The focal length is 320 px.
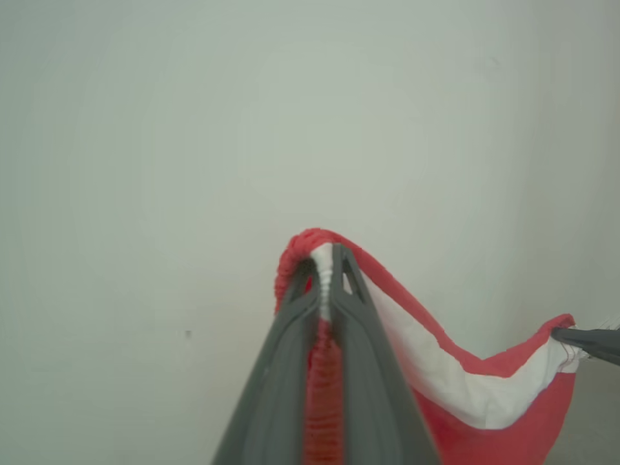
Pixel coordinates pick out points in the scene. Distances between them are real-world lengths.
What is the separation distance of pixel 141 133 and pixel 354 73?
0.808 ft

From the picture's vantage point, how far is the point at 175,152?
12.39 inches

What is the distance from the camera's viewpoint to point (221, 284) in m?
0.33

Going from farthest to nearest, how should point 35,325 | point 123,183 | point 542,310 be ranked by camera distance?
point 542,310 > point 123,183 > point 35,325

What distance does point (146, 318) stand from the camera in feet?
0.98

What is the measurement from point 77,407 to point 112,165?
0.23 metres

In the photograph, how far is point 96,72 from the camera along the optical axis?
0.29 m

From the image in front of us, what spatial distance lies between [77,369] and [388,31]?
50.9 cm

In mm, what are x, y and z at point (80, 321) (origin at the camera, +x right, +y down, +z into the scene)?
(-203, 79, 273)

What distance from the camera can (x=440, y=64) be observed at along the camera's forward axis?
1.459 feet

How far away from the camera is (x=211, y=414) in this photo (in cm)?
34.7

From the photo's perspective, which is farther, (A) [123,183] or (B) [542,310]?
(B) [542,310]

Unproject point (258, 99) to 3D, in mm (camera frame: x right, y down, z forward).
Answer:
(-54, -139, 333)

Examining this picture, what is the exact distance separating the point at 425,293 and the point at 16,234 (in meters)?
0.50

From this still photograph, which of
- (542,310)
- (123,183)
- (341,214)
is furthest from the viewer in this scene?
(542,310)

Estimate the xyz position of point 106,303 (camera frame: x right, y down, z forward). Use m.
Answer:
(-0.183, 0.065, 0.281)

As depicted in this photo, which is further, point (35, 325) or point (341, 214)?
point (341, 214)

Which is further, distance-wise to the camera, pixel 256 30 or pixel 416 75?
pixel 416 75

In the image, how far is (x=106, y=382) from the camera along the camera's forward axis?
28.9 centimetres

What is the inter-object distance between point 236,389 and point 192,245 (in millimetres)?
179

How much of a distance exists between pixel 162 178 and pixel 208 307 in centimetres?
13.7

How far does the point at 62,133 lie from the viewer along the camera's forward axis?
0.28 m

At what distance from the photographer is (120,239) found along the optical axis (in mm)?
281
